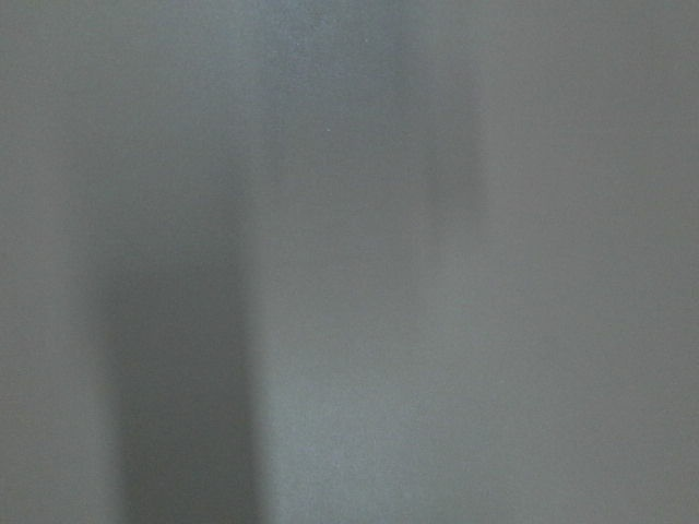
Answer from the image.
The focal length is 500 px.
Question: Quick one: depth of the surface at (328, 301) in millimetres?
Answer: ~341 mm

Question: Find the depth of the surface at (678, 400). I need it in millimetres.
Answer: ~353 mm

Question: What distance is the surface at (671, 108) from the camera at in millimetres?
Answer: ~350 mm

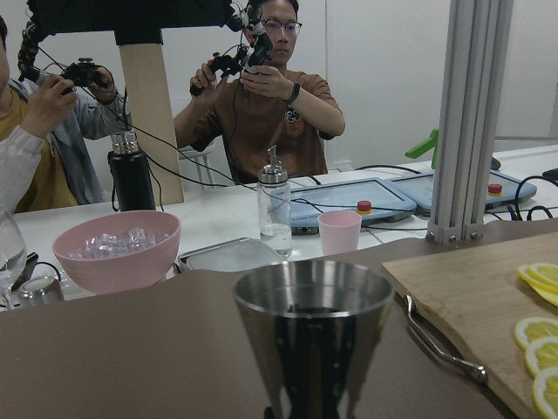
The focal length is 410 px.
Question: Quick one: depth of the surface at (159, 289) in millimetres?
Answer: ~474 mm

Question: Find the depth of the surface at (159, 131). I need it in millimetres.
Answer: ~1017 mm

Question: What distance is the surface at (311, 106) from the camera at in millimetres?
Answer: ~1267 mm

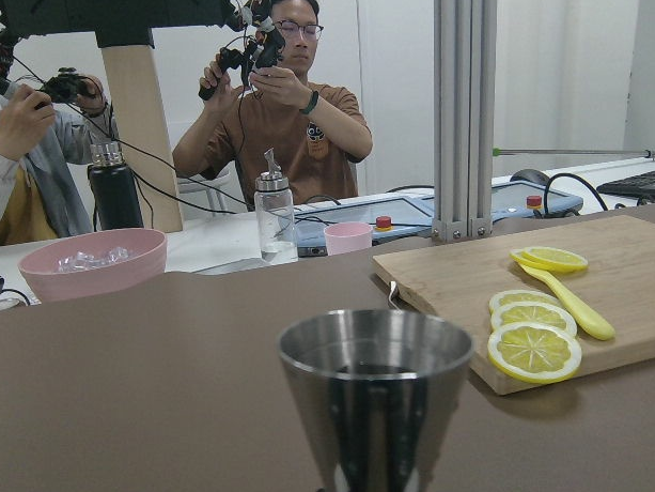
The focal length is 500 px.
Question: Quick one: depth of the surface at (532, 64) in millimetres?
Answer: ~2561 mm

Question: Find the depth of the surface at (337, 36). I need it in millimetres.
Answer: ~2396 mm

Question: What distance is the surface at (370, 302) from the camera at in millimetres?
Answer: ~463 mm

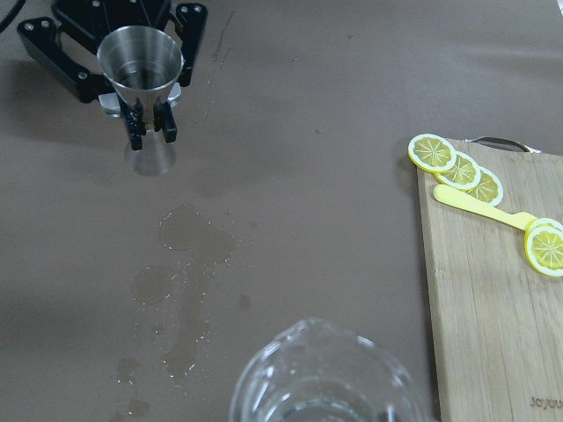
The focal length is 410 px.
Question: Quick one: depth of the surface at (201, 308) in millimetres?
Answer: ~396 mm

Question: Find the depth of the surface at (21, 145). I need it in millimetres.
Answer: ~443 mm

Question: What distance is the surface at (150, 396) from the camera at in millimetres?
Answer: ~356 mm

